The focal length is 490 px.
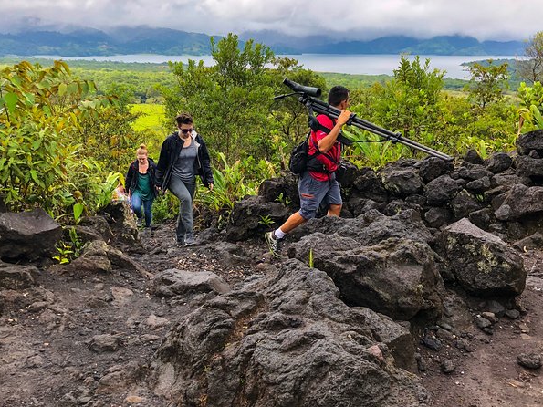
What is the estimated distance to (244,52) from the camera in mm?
15508

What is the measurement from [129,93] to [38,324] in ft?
54.4

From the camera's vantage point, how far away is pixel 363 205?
24.2 ft

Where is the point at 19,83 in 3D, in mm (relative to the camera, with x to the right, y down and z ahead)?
(-2378, -1133, 4586)

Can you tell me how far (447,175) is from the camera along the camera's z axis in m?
7.35

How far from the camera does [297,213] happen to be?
6305mm

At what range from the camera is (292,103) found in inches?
936

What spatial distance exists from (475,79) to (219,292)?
27043mm

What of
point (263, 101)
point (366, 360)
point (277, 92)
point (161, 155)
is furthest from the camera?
point (277, 92)

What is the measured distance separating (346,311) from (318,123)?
9.49ft

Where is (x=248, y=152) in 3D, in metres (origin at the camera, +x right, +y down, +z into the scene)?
(-0.88, -1.96, 18.83)

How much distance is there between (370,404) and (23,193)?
4.55 m

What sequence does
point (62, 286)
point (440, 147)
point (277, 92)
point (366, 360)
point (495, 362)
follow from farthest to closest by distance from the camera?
point (277, 92), point (440, 147), point (62, 286), point (495, 362), point (366, 360)

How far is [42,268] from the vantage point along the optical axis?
5.21 meters

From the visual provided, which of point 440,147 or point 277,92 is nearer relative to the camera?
point 440,147

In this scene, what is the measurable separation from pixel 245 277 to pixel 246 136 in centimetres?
1087

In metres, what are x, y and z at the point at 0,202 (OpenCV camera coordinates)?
(-2.99, -0.02, 5.36)

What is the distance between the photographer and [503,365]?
376 cm

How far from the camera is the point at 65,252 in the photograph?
5359 millimetres

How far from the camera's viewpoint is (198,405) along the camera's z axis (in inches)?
123

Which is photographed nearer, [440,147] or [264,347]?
[264,347]

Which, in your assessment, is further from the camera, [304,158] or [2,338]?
[304,158]

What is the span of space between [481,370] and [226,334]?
6.45ft
